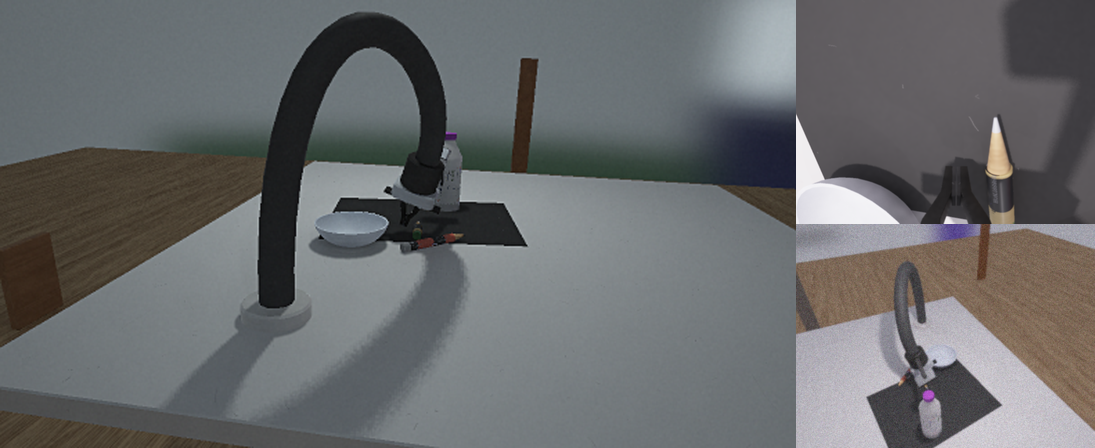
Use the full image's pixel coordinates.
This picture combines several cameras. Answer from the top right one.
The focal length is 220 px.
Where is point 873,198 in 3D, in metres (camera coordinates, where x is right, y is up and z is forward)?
(-0.050, -0.061, 0.158)

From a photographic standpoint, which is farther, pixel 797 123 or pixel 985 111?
pixel 797 123

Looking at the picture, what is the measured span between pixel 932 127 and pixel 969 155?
3.3 centimetres

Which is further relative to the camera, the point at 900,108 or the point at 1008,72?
the point at 900,108

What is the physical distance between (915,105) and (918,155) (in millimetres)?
42

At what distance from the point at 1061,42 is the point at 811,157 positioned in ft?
0.782

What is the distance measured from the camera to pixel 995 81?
12.9 cm

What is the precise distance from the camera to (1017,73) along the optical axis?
0.403 ft

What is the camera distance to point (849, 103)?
0.584ft

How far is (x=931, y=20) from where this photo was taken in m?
0.129

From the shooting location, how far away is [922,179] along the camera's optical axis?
0.183 metres

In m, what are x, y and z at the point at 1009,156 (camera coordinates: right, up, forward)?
(0.042, -0.029, 0.145)

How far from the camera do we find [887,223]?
0.717ft

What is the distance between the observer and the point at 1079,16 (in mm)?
102

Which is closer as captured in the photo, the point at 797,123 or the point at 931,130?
the point at 931,130

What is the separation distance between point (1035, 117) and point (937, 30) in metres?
0.076

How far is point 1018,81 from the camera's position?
0.124 metres
